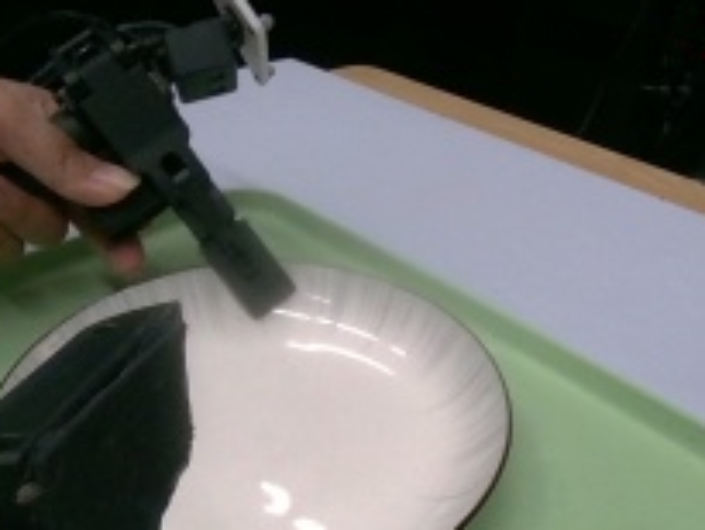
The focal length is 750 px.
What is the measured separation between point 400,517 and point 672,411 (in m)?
0.126

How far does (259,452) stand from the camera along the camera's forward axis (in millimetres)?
283

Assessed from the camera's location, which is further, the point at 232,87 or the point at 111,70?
the point at 232,87

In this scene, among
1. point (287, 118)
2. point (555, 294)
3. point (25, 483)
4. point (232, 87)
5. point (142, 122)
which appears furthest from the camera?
point (287, 118)

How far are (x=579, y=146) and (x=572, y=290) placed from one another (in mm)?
241

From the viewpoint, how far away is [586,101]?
1813 millimetres

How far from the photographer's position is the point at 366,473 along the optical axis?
0.893 feet

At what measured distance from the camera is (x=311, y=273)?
1.131 feet

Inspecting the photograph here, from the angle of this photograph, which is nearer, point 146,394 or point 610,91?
point 146,394

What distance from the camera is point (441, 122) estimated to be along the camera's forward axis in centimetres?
60.8

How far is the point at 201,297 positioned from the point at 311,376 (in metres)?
0.063

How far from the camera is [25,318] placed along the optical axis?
0.360 metres

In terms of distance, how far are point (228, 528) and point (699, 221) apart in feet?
1.188

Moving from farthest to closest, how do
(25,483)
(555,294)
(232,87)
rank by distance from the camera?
(555,294) → (232,87) → (25,483)

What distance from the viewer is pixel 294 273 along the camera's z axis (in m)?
0.346

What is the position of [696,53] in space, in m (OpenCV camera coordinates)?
(0.864, -0.530, 1.851)

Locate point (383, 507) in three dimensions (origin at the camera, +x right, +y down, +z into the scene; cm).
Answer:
(1.1, 8.5, 25.7)

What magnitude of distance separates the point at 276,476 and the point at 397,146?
1.116ft

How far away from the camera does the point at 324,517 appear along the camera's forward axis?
0.256m

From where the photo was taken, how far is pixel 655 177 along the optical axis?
0.554 m

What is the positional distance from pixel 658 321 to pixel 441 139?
0.831ft

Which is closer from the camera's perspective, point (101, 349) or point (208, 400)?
point (101, 349)

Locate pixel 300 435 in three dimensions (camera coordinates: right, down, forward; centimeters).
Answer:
(-2.0, 6.7, 29.1)
